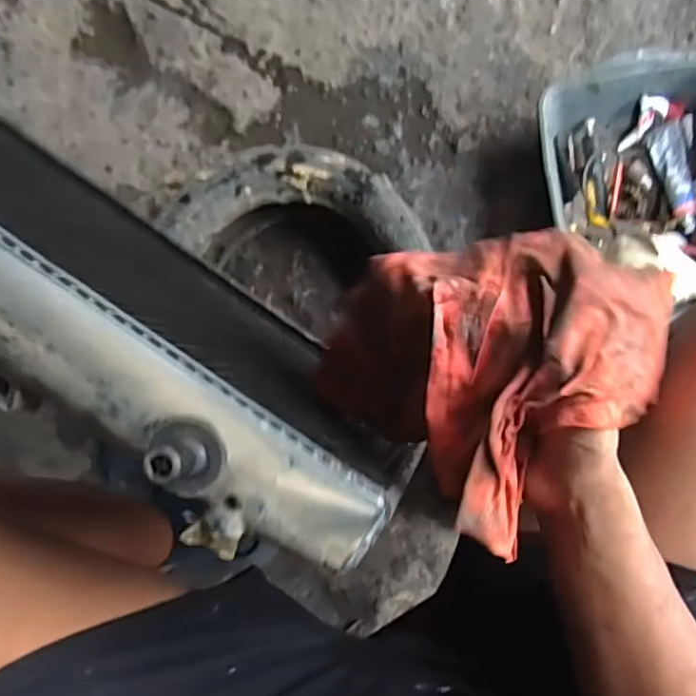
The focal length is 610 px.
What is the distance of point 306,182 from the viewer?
2.789ft

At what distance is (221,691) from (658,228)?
0.763 metres

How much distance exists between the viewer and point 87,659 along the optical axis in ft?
1.314

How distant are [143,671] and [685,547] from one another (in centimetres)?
37.4

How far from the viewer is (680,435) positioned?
1.251 feet

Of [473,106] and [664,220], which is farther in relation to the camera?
[473,106]

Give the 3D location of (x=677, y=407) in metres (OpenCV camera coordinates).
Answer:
(0.225, 0.040, 0.387)

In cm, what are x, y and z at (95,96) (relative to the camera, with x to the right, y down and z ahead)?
(-32.9, -32.1, 104.3)

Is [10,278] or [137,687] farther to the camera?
[137,687]

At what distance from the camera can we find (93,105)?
3.415 ft

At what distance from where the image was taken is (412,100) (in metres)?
0.940

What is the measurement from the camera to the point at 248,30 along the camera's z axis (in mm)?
1006

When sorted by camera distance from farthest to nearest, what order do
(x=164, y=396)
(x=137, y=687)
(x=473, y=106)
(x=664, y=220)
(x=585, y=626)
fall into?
(x=473, y=106) → (x=664, y=220) → (x=137, y=687) → (x=585, y=626) → (x=164, y=396)

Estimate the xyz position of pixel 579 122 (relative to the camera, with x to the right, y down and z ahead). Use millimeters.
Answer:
(314, -287, 859)

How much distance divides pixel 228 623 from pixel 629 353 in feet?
1.159

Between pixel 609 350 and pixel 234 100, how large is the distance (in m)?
0.791

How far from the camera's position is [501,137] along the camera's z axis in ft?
2.986

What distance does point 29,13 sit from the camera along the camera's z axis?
1084 mm

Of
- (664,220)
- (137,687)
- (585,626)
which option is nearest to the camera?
(585,626)

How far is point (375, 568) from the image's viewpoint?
837 mm

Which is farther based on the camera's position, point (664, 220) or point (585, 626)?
point (664, 220)

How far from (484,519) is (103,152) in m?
0.869

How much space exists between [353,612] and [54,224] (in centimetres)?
57.1
